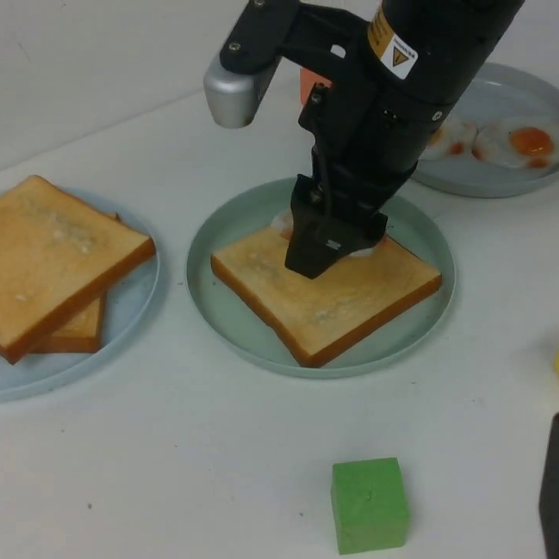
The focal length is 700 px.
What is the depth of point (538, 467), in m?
0.399
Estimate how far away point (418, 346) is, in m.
0.456
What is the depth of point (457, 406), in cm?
42.5
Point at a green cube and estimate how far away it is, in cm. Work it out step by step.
Location: (366, 490)
Opposite edges: (333, 510), (406, 500)
Span in the image = sqrt((406 - 333)^2 + (510 - 500)^2) = 74 px
Physical span: about 3.6 cm
Depth = focal length * physical span / span in the image = 700 * 3.6 / 74 = 34.1 cm
